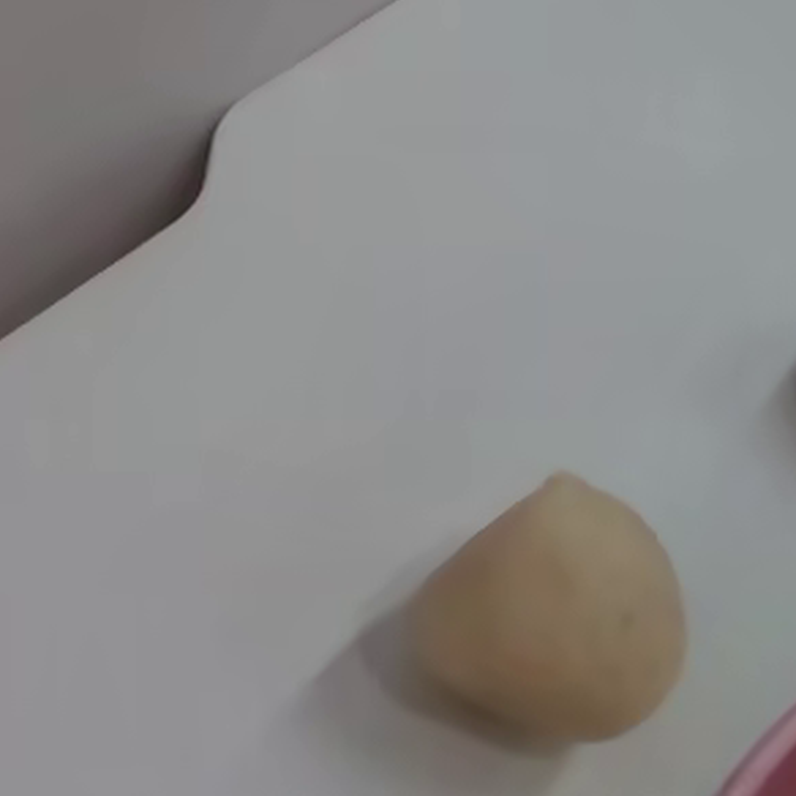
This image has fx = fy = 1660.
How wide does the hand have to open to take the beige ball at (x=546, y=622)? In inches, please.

Somewhere near 2.0 in.

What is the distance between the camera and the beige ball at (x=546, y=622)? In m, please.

It's 0.340 m away.

